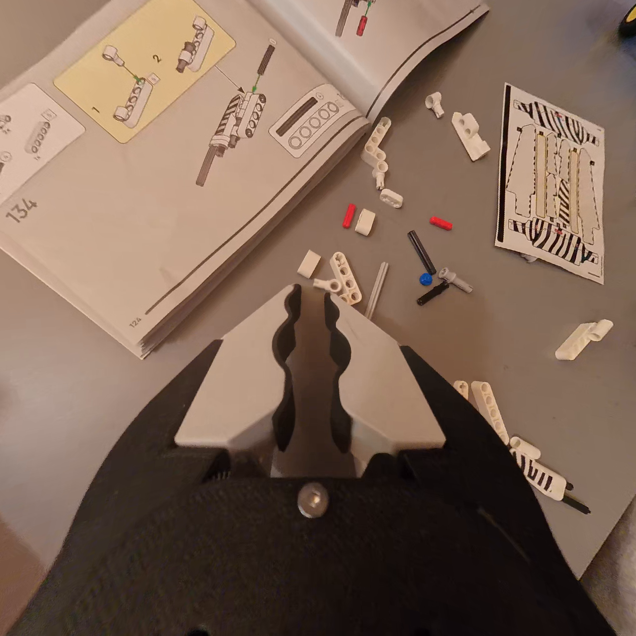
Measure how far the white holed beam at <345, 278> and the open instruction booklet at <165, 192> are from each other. 102 millimetres
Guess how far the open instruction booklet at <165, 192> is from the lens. 131 millimetres
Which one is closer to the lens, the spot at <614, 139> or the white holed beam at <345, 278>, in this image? the white holed beam at <345, 278>
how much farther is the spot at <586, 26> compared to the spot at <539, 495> 76 millimetres
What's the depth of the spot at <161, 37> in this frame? 134 millimetres
